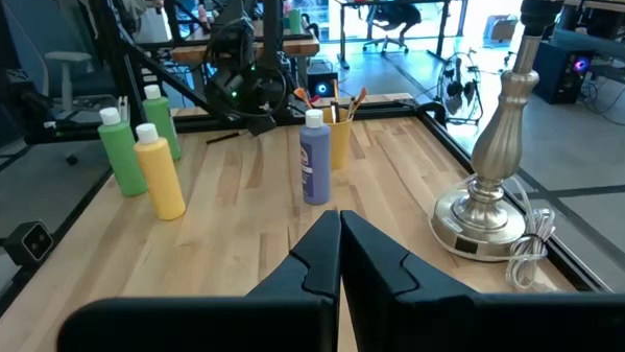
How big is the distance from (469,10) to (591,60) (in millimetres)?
1678

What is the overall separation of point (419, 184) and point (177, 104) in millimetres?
731

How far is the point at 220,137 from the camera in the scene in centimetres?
84.1

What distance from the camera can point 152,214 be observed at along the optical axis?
587mm

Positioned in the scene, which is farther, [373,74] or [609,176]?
[373,74]

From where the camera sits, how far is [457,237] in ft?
1.55

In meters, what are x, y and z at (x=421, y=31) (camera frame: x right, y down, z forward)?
(1.418, -1.880, 4.390)

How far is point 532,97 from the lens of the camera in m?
3.26

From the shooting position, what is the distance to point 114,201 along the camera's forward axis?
0.62 metres

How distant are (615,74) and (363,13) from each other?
2.67 metres

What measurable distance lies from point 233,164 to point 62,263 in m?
0.34

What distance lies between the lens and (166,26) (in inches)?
65.68

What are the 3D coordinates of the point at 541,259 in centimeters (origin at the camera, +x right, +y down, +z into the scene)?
(31.0, 11.3, 45.7)

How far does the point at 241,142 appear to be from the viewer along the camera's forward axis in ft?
2.68

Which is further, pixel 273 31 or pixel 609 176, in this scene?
pixel 609 176

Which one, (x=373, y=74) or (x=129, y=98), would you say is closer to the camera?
(x=129, y=98)

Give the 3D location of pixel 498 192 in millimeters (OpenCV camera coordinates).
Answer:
(255, 23, 463)

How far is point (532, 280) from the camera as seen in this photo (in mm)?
417

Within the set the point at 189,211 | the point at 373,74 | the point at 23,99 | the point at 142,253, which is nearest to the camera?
the point at 142,253

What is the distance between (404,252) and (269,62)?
75.4 cm

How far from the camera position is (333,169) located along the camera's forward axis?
2.267ft

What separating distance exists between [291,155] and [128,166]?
0.32 metres

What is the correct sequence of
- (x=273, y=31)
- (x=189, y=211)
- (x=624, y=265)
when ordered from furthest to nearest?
(x=624, y=265), (x=273, y=31), (x=189, y=211)
